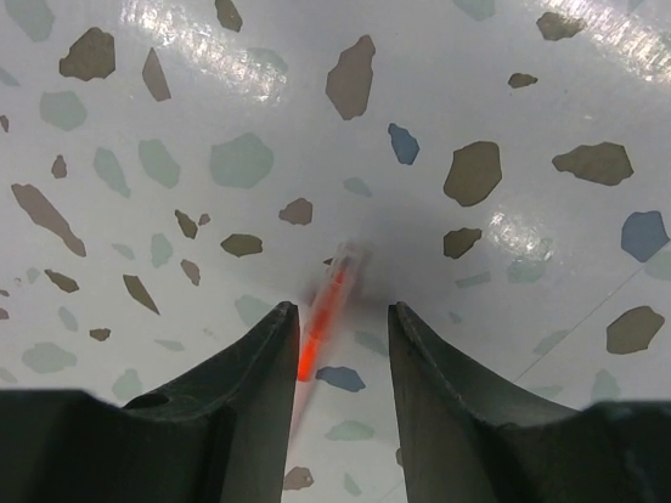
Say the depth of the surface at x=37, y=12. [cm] ~13.0 cm
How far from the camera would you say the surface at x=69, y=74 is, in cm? ~13.7 cm
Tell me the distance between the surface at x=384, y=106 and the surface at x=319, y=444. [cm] ~13.7 cm
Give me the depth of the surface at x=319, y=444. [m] ~0.195 m
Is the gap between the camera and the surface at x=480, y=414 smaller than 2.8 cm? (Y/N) N
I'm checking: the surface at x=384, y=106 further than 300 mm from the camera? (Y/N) N
